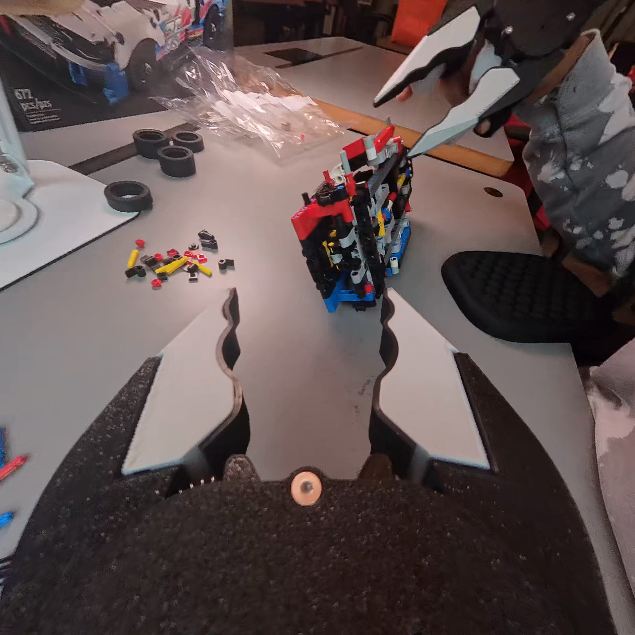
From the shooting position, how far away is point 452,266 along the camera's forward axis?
307 mm

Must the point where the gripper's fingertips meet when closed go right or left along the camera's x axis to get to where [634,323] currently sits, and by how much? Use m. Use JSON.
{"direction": "right", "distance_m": 0.348}

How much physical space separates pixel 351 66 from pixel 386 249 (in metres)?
0.947

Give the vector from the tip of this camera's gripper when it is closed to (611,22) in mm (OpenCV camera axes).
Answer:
(4122, -4116, 3580)

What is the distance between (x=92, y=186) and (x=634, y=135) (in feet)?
1.890

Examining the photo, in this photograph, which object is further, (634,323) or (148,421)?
(634,323)

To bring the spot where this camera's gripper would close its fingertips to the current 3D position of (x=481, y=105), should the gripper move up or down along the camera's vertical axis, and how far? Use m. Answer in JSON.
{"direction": "up", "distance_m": 0.177}

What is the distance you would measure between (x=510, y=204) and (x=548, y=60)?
0.961 feet

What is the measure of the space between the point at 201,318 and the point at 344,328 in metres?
0.155

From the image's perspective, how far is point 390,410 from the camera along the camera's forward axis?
0.072m

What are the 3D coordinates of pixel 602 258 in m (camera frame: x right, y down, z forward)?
(0.352, -0.073, 0.330)

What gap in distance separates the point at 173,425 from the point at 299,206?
342 mm

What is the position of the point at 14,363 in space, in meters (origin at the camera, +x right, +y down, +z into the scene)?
(-0.204, 0.031, 0.179)

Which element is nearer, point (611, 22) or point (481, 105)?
point (481, 105)

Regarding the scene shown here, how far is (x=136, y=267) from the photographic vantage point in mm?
238

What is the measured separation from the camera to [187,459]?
0.198 ft

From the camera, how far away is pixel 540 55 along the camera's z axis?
0.730 feet

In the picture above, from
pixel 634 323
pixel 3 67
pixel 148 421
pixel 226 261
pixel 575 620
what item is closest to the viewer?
pixel 575 620

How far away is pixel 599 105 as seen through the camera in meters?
0.268

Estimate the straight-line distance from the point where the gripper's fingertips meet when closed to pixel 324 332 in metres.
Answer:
0.090

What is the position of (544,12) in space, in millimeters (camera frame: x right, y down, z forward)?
(186, -249, 218)

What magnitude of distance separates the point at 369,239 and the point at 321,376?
0.113 metres

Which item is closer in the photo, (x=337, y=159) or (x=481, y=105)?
(x=481, y=105)

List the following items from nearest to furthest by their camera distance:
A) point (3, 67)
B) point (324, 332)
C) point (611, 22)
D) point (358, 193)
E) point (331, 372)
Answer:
point (358, 193), point (331, 372), point (324, 332), point (3, 67), point (611, 22)

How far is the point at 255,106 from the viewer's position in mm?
453

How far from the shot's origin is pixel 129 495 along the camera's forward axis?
0.054m

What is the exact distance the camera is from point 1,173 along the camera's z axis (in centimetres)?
28.9
